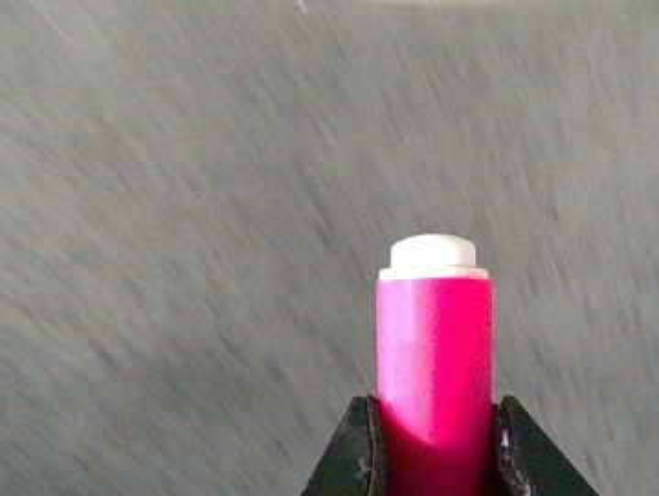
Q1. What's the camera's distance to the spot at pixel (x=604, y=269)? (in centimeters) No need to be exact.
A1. 19

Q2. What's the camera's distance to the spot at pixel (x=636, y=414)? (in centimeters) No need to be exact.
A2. 17

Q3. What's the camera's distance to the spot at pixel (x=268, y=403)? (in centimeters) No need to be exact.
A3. 19

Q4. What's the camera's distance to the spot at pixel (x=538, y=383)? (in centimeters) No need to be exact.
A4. 18

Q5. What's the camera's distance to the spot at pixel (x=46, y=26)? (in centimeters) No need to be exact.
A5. 27

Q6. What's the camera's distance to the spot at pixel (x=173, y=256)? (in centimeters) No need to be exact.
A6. 22

